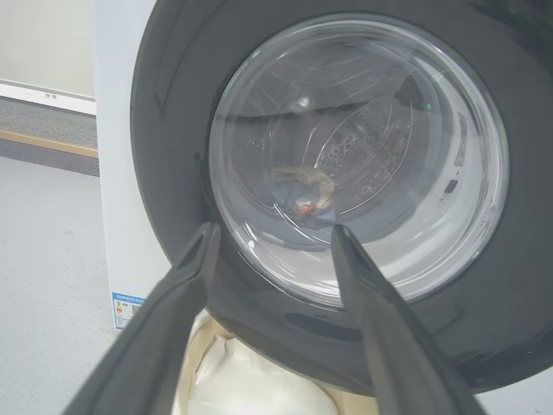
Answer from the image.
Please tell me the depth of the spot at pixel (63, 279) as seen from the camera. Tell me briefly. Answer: 70.1 cm from the camera.
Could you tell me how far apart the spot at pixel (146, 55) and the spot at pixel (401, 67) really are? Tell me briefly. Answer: ~29.8 cm
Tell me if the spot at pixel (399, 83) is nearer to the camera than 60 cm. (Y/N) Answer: Y
